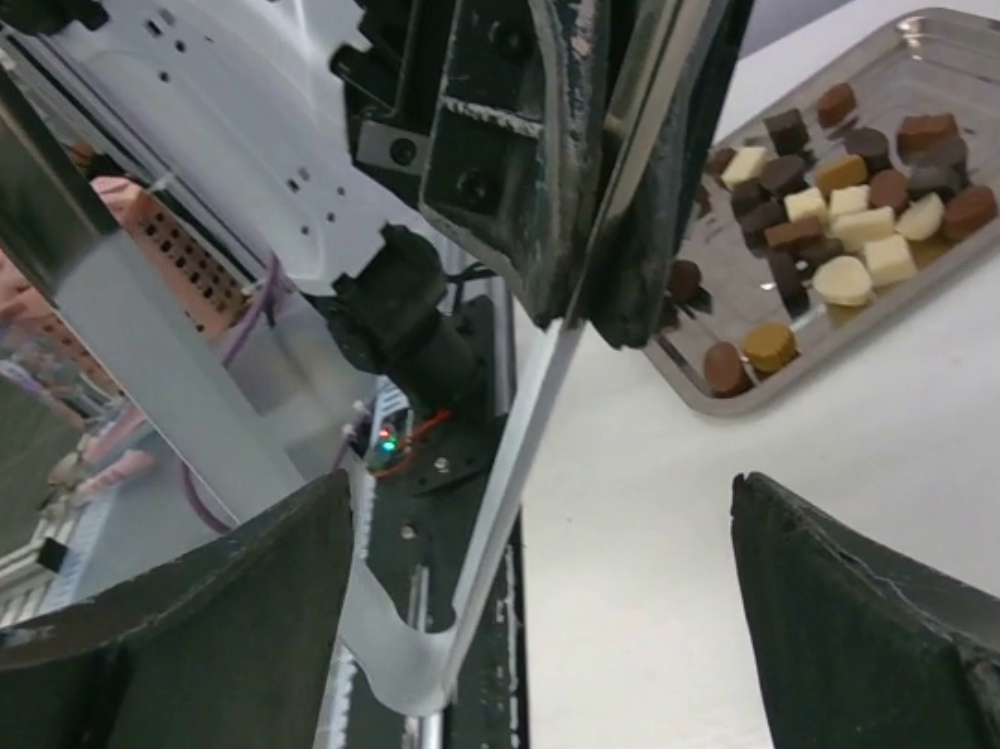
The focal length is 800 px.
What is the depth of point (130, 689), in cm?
7.0
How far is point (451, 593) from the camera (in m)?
0.494
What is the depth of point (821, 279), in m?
0.484
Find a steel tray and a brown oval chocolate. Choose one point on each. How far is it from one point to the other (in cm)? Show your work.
Steel tray: at (945, 61), depth ≈ 58.6 cm
Brown oval chocolate: at (973, 209), depth ≈ 46.4 cm
Offset in the image plane ≈ 14.5 cm
Depth offset = 58.6 - 46.4 = 12.2 cm
Total distance = √(offset in the image plane² + depth offset²) = √(14.5² + 12.2²) = 18.9 cm
